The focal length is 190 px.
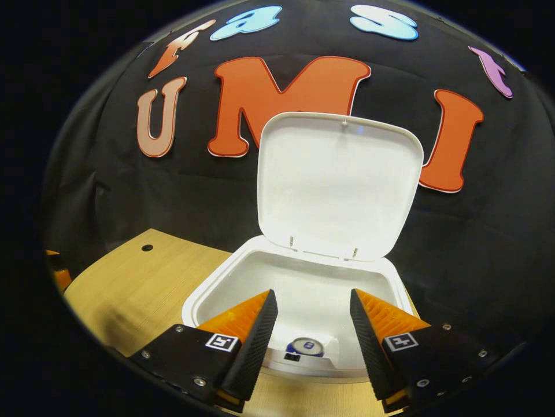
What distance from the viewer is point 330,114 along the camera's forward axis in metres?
0.156

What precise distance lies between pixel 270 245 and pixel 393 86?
0.384 meters

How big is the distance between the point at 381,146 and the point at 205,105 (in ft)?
1.292

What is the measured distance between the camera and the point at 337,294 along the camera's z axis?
0.726 feet

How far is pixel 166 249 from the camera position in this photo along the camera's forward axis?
578 mm

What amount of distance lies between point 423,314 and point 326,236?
24.84 inches

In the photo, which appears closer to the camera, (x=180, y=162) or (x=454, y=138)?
(x=454, y=138)

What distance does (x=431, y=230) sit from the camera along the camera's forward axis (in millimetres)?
346

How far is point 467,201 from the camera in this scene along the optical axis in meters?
0.273

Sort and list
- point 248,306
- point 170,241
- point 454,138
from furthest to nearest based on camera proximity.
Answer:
point 170,241 → point 454,138 → point 248,306

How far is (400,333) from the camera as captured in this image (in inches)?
2.36

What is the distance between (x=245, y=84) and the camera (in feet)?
0.978

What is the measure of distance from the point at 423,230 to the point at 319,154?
0.381 metres

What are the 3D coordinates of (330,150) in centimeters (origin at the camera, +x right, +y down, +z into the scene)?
(5.1, -6.6, 17.2)

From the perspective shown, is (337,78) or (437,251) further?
(437,251)

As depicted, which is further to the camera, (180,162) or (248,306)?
(180,162)

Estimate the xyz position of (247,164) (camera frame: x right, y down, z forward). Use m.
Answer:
(-0.068, -0.108, 0.399)

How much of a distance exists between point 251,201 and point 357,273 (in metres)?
0.320

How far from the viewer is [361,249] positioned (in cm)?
19.8

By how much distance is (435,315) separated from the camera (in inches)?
14.68

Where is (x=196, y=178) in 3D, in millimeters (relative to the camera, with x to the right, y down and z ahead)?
(-221, -91, 467)

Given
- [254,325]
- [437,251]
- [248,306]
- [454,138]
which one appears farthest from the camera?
[437,251]

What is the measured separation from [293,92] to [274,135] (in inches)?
7.31
